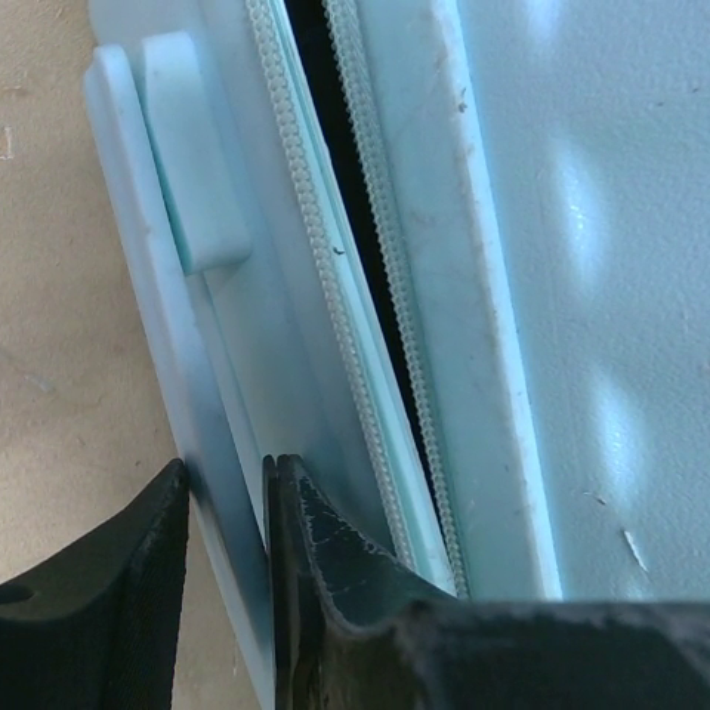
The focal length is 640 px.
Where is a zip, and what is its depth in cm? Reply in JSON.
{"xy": [309, 178], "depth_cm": 9.5}
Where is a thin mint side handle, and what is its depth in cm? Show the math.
Position in the image: (191, 193)
Edge pixels: (155, 159), (220, 143)
Apparent span = sqrt((220 - 155)^2 + (159 - 143)^2) = 67 px
Actual span ≈ 1.2 cm
Depth = focal length * actual span / apparent span = 640 * 1.2 / 67 = 11.5 cm
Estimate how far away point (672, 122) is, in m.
0.067
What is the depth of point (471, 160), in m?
0.086
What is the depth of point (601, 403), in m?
0.082
